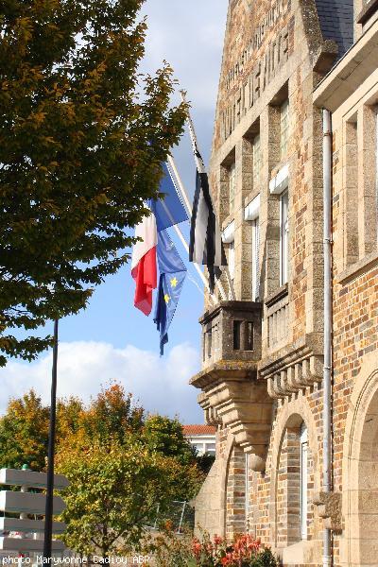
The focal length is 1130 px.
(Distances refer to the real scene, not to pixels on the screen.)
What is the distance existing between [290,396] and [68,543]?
39.1 ft

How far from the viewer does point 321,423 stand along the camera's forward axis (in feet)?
51.0

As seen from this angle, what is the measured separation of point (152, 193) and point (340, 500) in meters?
4.81

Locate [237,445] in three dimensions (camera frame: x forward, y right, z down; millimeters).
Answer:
(20656, 890, 2964)

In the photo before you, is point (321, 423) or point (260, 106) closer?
point (321, 423)

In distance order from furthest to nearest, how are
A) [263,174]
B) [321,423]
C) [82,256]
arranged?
[263,174], [321,423], [82,256]

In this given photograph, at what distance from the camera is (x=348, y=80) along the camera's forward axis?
49.0 ft

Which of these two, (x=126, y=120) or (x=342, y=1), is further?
(x=342, y=1)

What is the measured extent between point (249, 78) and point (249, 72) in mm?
314

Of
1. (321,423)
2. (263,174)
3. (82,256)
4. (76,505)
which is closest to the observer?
(82,256)

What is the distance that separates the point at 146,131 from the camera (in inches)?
507

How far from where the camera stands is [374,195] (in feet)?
47.6

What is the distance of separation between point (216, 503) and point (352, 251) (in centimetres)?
798

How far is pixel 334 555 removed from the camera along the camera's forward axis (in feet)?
48.3

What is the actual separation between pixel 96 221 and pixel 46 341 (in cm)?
146

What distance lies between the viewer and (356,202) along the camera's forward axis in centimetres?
1505

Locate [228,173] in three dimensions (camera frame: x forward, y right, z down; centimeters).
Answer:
(2217, 77, -216)

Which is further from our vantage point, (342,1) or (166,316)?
(166,316)

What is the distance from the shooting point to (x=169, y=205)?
65.3 ft

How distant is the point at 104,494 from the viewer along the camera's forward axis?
2736 centimetres

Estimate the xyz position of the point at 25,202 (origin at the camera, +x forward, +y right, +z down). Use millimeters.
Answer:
(11672, -1685, -835)

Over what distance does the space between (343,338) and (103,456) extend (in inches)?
562

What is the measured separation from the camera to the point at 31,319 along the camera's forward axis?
12289 millimetres
